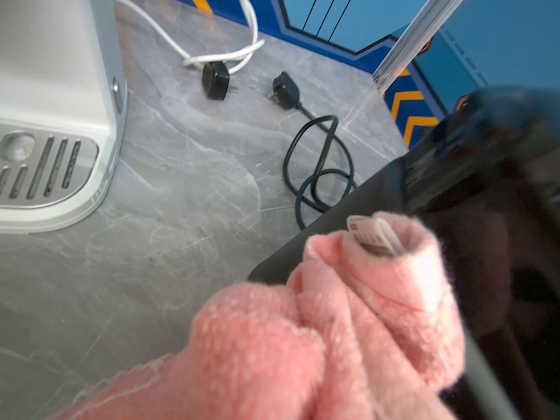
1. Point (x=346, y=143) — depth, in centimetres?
About 42.8 centimetres
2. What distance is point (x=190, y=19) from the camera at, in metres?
About 0.393 metres
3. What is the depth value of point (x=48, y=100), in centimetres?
About 19.8 centimetres
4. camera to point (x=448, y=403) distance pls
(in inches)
About 2.5 inches
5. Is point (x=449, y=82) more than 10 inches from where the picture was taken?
Yep
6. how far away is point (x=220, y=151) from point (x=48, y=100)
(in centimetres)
About 15.4 centimetres
